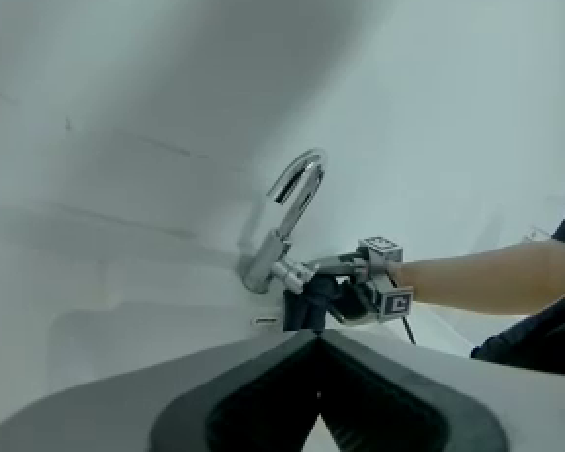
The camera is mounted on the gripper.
| distant one of point [358, 257], point [530, 108] | point [530, 108] |
| measured depth of point [411, 157] (metres) | 0.617 |
| camera-to-point [194, 200] distance (metres) | 0.450 |
| point [255, 284] depth (metres) | 0.512 |
| which nearer point [442, 53] vs point [360, 26] | point [360, 26] |
